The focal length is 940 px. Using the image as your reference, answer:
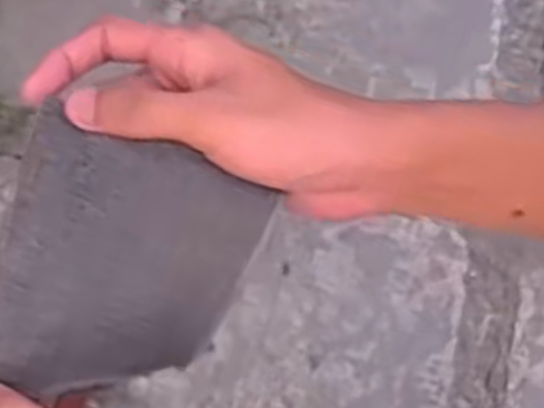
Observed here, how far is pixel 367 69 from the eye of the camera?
175.9 centimetres

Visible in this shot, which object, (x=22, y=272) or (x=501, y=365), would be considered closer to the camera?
(x=22, y=272)

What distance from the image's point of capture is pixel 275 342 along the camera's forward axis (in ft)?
5.11

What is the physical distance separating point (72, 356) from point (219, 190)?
0.313ft

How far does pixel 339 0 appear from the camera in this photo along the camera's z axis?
72.21 inches

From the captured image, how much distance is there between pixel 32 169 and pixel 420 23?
1489mm

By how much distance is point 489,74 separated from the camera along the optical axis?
5.825ft

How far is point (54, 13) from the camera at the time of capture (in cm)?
180.0

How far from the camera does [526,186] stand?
1.359 feet

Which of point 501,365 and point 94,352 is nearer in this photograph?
point 94,352

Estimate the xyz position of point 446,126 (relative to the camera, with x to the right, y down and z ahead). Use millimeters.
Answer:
(73, -32, 397)

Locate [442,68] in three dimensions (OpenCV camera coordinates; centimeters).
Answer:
(31.9, -25.5, 177.6)

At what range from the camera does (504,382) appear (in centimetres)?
152.4

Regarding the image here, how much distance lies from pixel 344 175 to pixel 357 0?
1.49 metres

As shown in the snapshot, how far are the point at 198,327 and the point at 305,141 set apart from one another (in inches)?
3.97

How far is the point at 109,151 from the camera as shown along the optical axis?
39.9 centimetres

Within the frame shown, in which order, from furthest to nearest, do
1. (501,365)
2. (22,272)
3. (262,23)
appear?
1. (262,23)
2. (501,365)
3. (22,272)

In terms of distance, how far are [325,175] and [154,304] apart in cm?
9.5

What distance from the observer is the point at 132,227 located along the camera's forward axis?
405 millimetres

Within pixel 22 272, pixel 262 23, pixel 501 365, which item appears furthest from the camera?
pixel 262 23

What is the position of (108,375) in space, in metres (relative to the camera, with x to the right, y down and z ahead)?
(-0.072, 0.075, 0.414)

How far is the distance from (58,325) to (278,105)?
131 millimetres
